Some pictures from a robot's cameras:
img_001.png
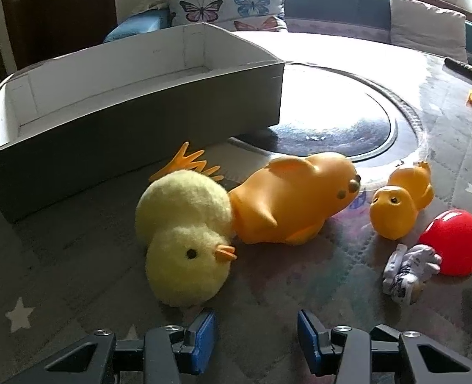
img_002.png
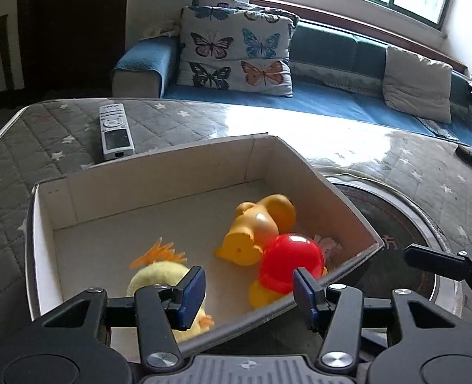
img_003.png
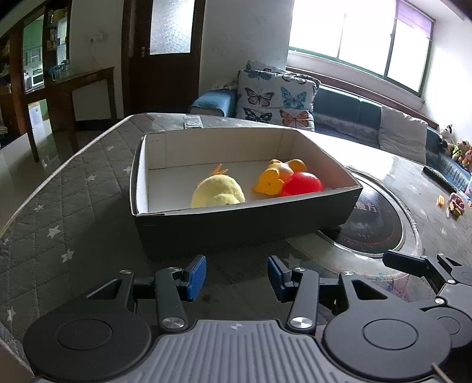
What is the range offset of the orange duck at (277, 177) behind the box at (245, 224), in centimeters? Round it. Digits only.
7
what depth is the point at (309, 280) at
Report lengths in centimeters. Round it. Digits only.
9
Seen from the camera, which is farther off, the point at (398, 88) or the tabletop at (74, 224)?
point at (398, 88)
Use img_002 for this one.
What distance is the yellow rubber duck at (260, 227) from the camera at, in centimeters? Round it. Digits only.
27
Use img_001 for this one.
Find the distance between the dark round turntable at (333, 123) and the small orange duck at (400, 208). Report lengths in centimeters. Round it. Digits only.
16
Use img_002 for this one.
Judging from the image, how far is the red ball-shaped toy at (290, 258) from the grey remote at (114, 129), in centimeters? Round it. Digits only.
35
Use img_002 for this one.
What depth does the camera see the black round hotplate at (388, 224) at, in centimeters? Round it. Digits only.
38
